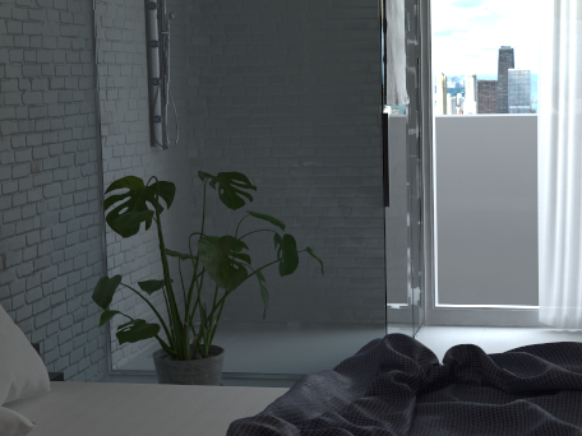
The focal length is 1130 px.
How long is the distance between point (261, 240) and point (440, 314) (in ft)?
4.98

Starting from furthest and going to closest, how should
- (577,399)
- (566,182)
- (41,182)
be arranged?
(566,182), (41,182), (577,399)

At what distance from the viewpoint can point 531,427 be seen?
283 cm

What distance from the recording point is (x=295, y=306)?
5413 millimetres

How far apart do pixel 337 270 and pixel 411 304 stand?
0.88 m

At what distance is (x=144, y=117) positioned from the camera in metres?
5.48

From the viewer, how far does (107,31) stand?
5472 millimetres

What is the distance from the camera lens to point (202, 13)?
534 cm

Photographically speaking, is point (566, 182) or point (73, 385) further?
point (566, 182)

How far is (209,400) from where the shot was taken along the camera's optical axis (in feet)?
11.8

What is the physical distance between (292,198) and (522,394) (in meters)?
2.37

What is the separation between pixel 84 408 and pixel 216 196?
201 cm

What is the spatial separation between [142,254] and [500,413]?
296 centimetres

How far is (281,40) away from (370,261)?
3.67 feet

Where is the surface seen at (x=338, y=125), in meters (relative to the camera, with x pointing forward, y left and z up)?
(5.24, -0.22, 0.43)

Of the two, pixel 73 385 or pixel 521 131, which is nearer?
pixel 73 385

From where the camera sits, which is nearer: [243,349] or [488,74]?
[243,349]

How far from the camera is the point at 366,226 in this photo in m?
5.27

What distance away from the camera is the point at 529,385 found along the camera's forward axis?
307 centimetres

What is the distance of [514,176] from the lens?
20.7ft

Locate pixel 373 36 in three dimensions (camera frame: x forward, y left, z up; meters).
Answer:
(5.15, -0.38, 0.84)

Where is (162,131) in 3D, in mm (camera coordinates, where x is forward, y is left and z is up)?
(5470, 611, 414)

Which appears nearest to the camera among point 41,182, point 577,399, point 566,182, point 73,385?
point 577,399
